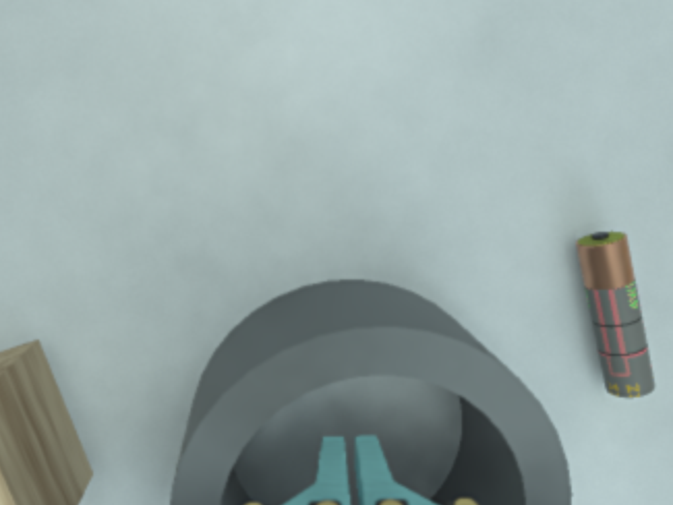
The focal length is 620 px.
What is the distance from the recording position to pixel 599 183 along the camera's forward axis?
0.20 metres

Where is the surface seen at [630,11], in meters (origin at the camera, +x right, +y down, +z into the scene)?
(0.087, -0.072, 0.186)

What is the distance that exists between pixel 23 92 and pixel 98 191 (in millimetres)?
34

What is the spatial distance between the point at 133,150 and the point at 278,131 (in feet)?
0.14

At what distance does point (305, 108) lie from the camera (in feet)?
0.59

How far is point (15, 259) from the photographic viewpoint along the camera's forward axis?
0.18 m

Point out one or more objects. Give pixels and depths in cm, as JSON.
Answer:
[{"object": "battery", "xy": [616, 313], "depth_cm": 18.9}]

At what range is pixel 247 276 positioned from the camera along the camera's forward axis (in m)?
0.19

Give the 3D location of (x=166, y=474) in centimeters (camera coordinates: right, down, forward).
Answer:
(-5.4, 7.0, 19.4)

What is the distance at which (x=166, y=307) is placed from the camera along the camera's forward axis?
0.605ft

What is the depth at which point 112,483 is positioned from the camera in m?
0.19

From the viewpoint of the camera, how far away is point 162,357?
0.19m

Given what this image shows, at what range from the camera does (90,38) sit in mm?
167
